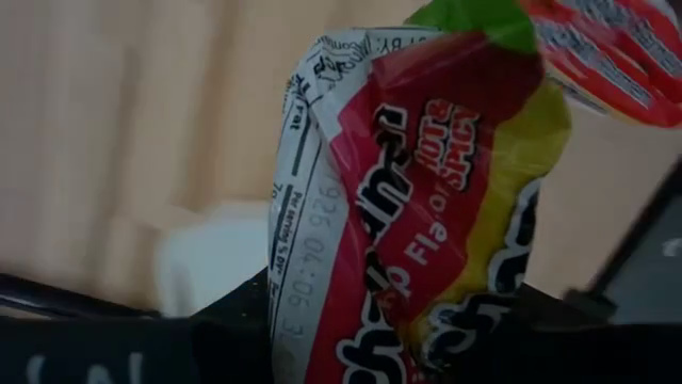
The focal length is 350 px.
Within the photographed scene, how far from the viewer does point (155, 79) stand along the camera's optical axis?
0.930 ft

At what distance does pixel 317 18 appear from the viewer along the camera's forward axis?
0.271 metres

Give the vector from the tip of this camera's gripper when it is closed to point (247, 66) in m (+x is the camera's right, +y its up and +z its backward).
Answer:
(-0.088, 0.124, -0.173)

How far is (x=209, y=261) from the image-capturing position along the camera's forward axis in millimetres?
341

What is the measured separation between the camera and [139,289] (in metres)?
0.350

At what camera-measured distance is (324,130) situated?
0.059 m

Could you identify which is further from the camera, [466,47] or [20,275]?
[20,275]

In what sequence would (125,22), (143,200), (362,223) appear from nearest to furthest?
(362,223), (125,22), (143,200)

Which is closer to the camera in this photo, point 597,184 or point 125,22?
point 125,22

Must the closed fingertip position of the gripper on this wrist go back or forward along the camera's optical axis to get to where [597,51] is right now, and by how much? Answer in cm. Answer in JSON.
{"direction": "forward", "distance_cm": 7.3}

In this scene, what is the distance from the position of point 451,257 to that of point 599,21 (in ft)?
0.645

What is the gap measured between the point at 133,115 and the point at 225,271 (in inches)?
6.49

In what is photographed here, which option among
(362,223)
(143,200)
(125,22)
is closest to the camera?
(362,223)

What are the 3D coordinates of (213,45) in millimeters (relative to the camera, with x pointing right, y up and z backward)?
(-104, 120, -276)

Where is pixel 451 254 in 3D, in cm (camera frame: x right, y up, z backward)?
(1.8, -1.0, -5.8)

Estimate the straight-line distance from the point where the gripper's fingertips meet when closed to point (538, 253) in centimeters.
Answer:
30.3

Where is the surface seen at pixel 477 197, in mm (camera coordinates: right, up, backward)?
(23, 0, -58)

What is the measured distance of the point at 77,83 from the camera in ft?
0.930

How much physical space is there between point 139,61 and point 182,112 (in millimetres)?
51

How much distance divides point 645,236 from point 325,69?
1.365 ft

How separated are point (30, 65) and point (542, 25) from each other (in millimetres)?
373

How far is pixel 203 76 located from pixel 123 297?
0.242m

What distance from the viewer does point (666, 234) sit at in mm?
339

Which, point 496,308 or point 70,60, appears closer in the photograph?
point 496,308

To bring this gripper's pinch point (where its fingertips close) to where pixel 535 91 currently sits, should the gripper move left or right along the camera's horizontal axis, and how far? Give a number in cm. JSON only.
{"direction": "right", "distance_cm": 2.3}

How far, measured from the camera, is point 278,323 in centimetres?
6.0

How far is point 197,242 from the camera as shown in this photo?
1.095 ft
